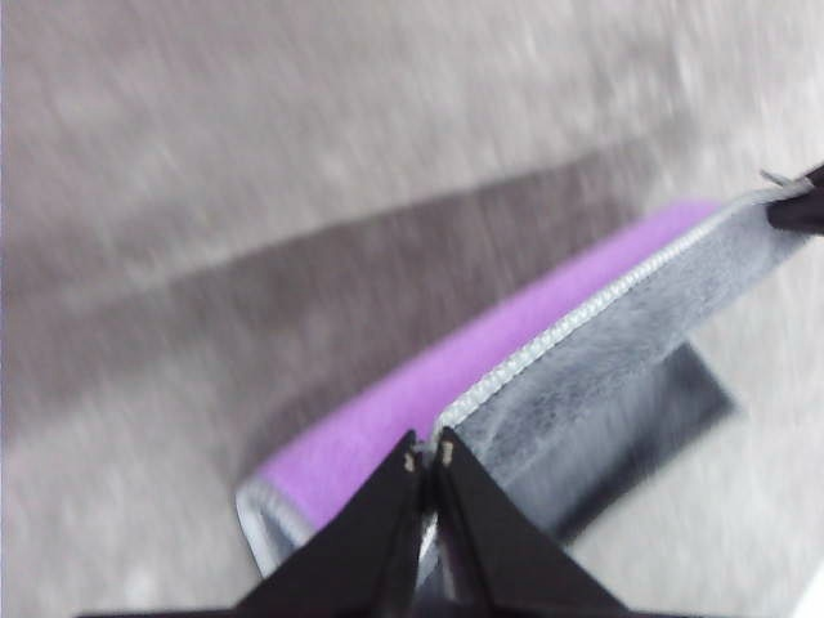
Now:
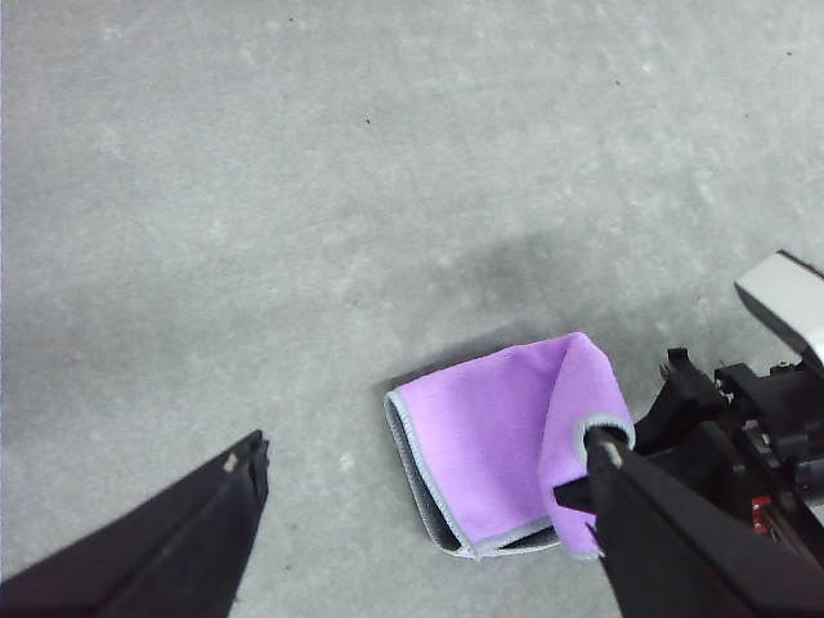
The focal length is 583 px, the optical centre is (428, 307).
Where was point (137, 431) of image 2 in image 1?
out of view
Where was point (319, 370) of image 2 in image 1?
[67, 418]
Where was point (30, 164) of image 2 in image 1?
out of view
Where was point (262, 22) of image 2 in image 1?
out of view
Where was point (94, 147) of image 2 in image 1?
out of view
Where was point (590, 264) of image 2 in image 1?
[551, 175]
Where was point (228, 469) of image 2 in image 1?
on the gripper
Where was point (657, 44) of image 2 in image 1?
out of view
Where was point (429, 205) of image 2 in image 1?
[301, 41]
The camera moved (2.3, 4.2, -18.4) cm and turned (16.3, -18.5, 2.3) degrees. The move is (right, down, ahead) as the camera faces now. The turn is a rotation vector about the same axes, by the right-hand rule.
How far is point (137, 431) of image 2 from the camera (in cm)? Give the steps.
Same point in image 1: out of view, so can't triangulate
Estimated depth ≈ 30.8 cm
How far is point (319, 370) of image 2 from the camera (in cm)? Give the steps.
Same point in image 1: (67, 418)
Lens distortion: small
With the camera's turn undone = (67, 418) rotated by (-16.3, 18.5, -2.3) degrees = (278, 588)
Shift in y = 588 - 370 = 218 px
Pixels from centre = 588 - 307 = 281 px
Depth = (focal length * move down - pixels from centre * move ahead) / shift = (583 * 4.2 - 281 * (-18.4)) / 218 = (2448.6 - (-5170.4)) / 218 = 7619 / 218 = 34.9 cm
